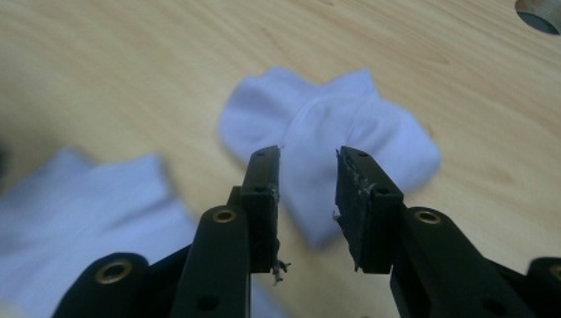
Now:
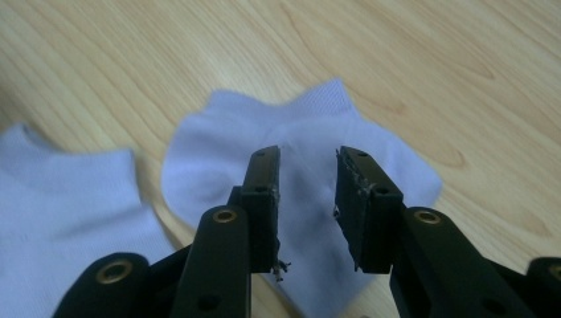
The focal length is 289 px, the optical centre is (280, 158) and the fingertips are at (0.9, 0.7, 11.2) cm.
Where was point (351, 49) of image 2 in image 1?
[325, 56]
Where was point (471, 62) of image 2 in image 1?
[428, 53]
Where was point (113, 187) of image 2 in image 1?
[146, 186]
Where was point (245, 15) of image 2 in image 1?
[234, 40]
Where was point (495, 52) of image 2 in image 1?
[447, 42]
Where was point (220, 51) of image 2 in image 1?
[217, 70]
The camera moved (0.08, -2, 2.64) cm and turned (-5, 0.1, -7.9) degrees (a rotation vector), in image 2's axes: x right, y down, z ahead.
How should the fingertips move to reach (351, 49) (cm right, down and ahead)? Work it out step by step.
In image 1: (325, 56)
Lens distortion: small
Without the rotation = (325, 56) rotated by (5, -0.1, 7.9) degrees = (342, 34)
Parallax in y = 34 − 49 = -15 px
Pixels from centre = 34 − 158 = -124 px
Depth = (focal length × move down − pixels from centre × move ahead) ÷ parallax = (289 × (-2) − (-124) × 2.64) ÷ (-15) = (-578 − (-327.36)) ÷ (-15) = -250.64 ÷ (-15) = 16.7 cm
Right of the camera = (x − centre x) × depth ÷ focal length = (351 − 280) × 16.7 ÷ 289 = 4.1 cm
Down from the camera = (y − centre y) × depth ÷ focal length = (49 − 158) × 16.7 ÷ 289 = -6.3 cm
From the fingertips = (right, down, depth) − fingertips = (4.1, -6.3, 16.7) − (0.9, 0.7, 11.2) = (3.2, -7.0, 5.5) cm
Between the fingers? no
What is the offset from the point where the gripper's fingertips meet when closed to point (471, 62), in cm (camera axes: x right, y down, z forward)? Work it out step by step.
In image 1: (428, 53)
Lens distortion: small
Without the rotation = (428, 53) rotated by (5, -0.1, 7.9) degrees = (448, 46)
Parallax in x = 448 − 471 = -23 px
Pixels from centre = 448 − 280 = 168 px
Depth = (focal length × move right − pixels from centre × move ahead) ÷ parallax = (289 × 0.08 − 168 × 2.64) ÷ (-23) = (23.12 − 443.52) ÷ (-23) = -420.4 ÷ (-23) = 18.3 cm
Right of the camera ≈ 12.3 cm
Down from the camera ≈ -6.1 cm
From the fingertips = (right, down, depth) − fingertips = (12.3, -6.1, 18.3) − (0.9, 0.7, 11.2) = (11.4, -6.8, 7.1) cm
Between the fingers? no
